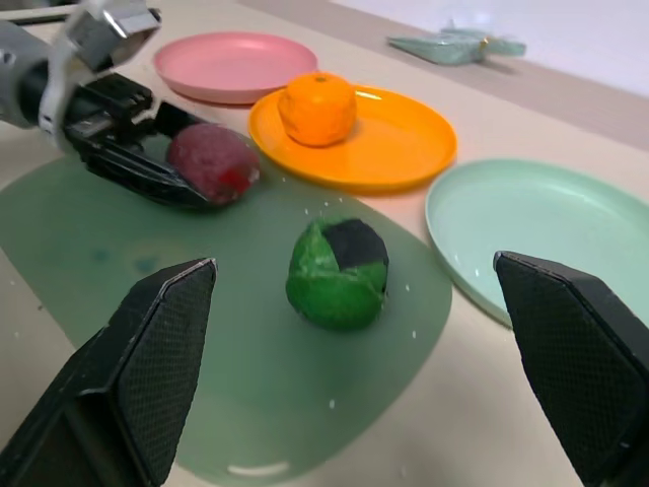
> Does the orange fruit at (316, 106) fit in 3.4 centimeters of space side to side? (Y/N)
N
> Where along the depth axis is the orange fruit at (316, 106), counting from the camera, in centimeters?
33.8
